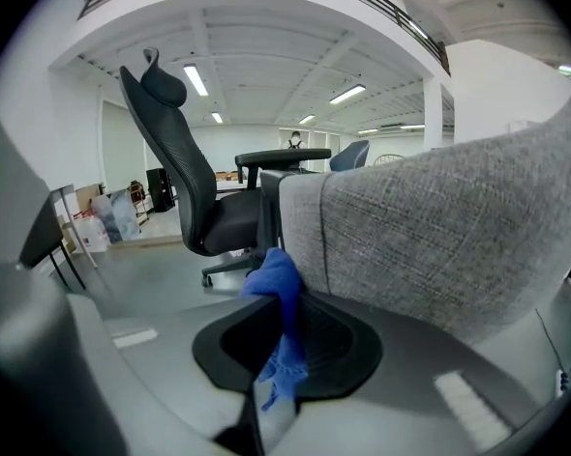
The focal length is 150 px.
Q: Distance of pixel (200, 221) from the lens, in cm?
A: 41.0 cm
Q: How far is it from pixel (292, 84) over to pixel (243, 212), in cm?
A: 382.1 cm
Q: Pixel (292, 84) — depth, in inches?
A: 98.3 in
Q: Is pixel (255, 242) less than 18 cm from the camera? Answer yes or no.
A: no
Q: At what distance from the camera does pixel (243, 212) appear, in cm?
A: 52.2 cm
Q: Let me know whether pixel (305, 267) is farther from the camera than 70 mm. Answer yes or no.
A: yes
